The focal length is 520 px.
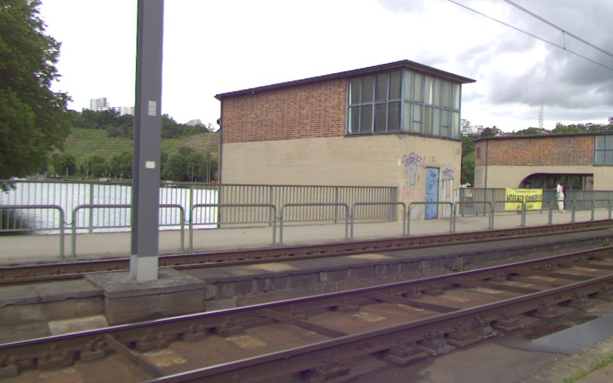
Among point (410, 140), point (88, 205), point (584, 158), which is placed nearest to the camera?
point (88, 205)

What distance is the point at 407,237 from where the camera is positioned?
1424 cm

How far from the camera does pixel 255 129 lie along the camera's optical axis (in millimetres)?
24894

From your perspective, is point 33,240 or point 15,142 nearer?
point 33,240

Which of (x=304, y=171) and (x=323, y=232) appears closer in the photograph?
(x=323, y=232)

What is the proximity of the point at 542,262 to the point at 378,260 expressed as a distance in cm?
319

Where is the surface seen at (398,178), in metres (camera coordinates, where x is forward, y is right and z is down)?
(18.51, 3.30, -0.45)

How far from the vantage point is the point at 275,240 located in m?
11.6

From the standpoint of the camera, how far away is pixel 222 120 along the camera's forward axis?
26920 mm

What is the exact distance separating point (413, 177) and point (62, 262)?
42.1ft

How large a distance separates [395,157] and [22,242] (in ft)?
40.2

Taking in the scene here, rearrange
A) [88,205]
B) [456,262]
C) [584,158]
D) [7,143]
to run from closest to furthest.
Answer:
1. [456,262]
2. [88,205]
3. [584,158]
4. [7,143]

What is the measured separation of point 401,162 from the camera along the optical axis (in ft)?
60.4

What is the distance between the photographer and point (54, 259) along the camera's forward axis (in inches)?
354

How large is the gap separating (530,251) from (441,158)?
10299mm

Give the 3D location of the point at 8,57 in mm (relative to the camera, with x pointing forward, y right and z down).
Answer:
(42731, -24436, -10563)

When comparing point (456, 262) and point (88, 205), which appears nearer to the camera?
point (456, 262)

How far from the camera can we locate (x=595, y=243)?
38.7ft

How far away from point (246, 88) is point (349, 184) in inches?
309

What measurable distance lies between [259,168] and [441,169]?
8.85m

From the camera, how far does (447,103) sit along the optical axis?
2025 centimetres

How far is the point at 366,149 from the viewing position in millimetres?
19642

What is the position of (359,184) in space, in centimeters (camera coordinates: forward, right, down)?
(1991, 205, -25)
